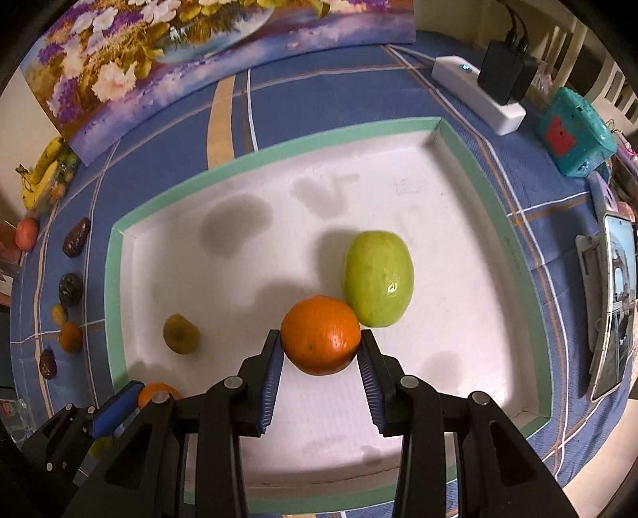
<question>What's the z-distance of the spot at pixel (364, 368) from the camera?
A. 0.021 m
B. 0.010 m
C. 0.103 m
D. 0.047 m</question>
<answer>C</answer>
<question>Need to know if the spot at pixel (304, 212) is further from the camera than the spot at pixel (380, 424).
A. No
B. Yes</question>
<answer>B</answer>
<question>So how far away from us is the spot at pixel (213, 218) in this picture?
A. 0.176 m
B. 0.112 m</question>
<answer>A</answer>
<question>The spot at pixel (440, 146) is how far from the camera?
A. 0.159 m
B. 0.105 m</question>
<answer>A</answer>
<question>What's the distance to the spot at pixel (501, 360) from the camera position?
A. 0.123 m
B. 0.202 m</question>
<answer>A</answer>
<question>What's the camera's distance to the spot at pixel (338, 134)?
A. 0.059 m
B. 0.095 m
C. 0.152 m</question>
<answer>C</answer>
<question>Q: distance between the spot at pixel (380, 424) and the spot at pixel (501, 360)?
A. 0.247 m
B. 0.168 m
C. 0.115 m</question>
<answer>C</answer>
